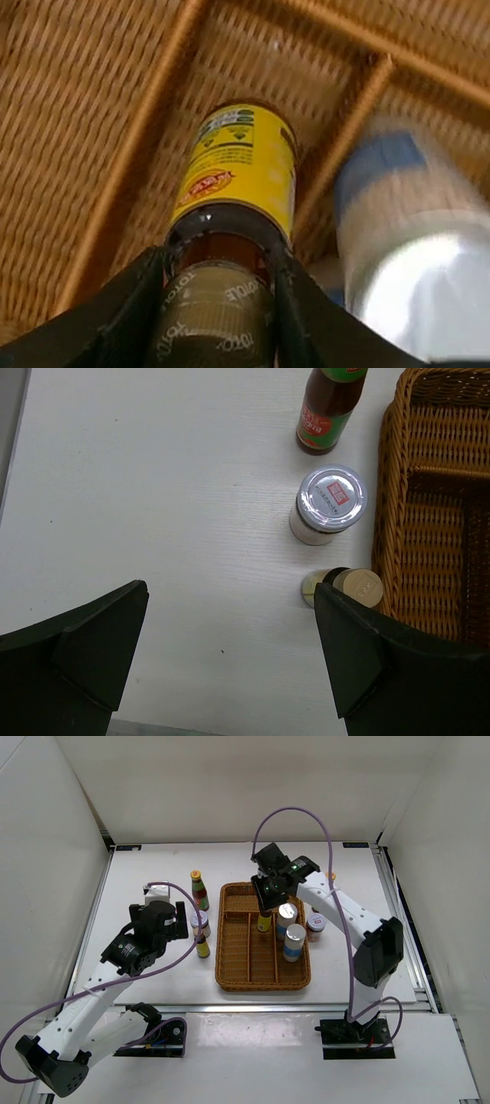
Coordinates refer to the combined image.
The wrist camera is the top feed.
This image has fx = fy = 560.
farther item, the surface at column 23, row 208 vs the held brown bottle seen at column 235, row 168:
the surface at column 23, row 208
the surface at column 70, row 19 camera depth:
0.291 m
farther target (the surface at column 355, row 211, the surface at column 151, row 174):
the surface at column 151, row 174
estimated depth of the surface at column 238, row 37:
0.287 m
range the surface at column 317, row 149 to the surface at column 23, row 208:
0.177 m
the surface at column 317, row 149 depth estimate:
0.286 m
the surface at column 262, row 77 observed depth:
0.294 m
